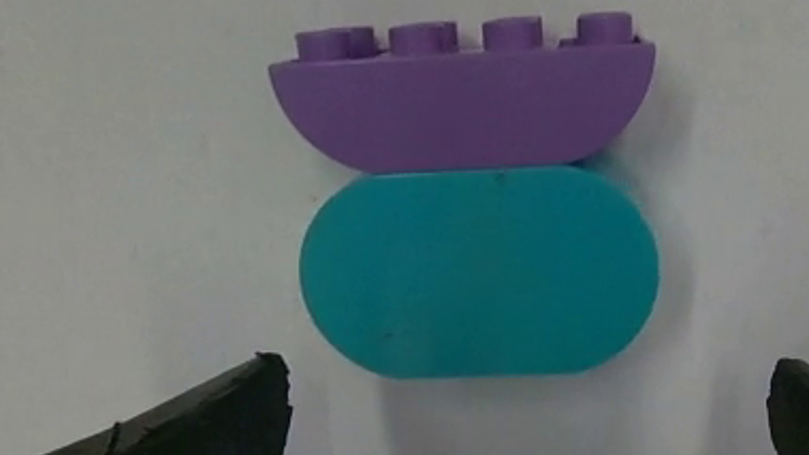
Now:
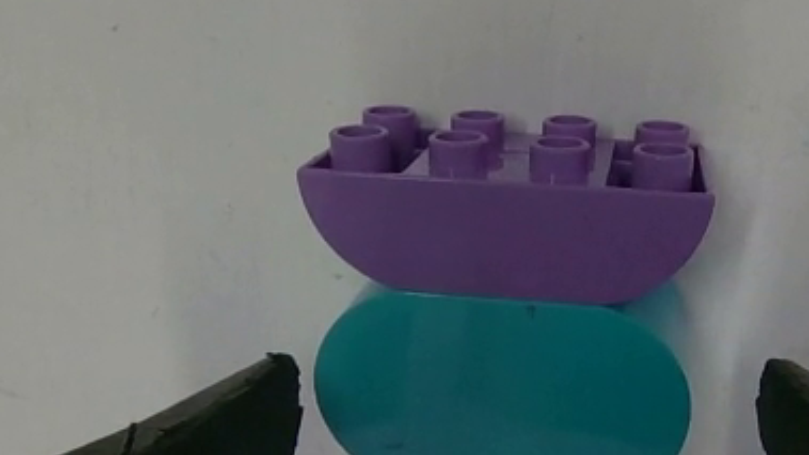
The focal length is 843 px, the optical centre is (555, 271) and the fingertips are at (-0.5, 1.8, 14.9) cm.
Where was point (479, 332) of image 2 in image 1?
[454, 206]
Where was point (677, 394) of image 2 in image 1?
[644, 244]
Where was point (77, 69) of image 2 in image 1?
[49, 13]
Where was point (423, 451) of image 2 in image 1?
[414, 338]
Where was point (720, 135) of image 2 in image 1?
[657, 26]
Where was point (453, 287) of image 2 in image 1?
[425, 163]
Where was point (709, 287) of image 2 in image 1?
[662, 172]
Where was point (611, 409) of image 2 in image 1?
[586, 265]
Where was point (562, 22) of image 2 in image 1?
out of view
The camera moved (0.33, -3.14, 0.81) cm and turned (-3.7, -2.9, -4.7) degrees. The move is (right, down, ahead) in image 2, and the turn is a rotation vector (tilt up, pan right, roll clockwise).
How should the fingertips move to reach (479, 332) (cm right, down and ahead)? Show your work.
In image 1: (454, 206)
Lens distortion: small
Without the rotation = (454, 206) rotated by (3.7, 2.9, 4.7) degrees = (504, 145)
Parallax in y = 145 - 332 = -187 px
Pixels from centre = 145 - 271 = -126 px
Depth = (focal length * move down - pixels from centre * move ahead) / parallax = (843 * (-3.14) - (-126) * 0.81) / (-187) = (-2647.02 - (-102.06)) / (-187) = -2544.96 / (-187) = 13.6 cm
Right of the camera = (x - centre x) * depth / focal length = (479 - 555) * 13.6 / 843 = -1.2 cm
Down from the camera = (y - centre y) * depth / focal length = (332 - 271) * 13.6 / 843 = 1.0 cm
Offset = (right, down, depth) - fingertips = (-1.2, 1.0, 13.6) - (-0.5, 1.8, 14.9) = (-0.7, -0.8, -1.3) cm
Between the fingers? maybe
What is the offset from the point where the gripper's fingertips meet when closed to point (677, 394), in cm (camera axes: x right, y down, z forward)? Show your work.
In image 1: (644, 244)
Lens distortion: small
Without the rotation = (644, 244) rotated by (3.7, 2.9, 4.7) degrees = (692, 198)
Parallax in y = 198 - 394 = -196 px
Pixels from centre = 198 - 271 = -73 px
Depth = (focal length * move down - pixels from centre * move ahead) / parallax = (843 * (-3.14) - (-73) * 0.81) / (-196) = (-2647.02 - (-59.13)) / (-196) = -2587.89 / (-196) = 13.2 cm
Right of the camera = (x - centre x) * depth / focal length = (677 - 555) * 13.2 / 843 = 1.9 cm
Down from the camera = (y - centre y) * depth / focal length = (394 - 271) * 13.2 / 843 = 1.9 cm
Offset = (right, down, depth) - fingertips = (1.9, 1.9, 13.2) - (-0.5, 1.8, 14.9) = (2.4, 0.1, -1.7) cm
Between the fingers? maybe
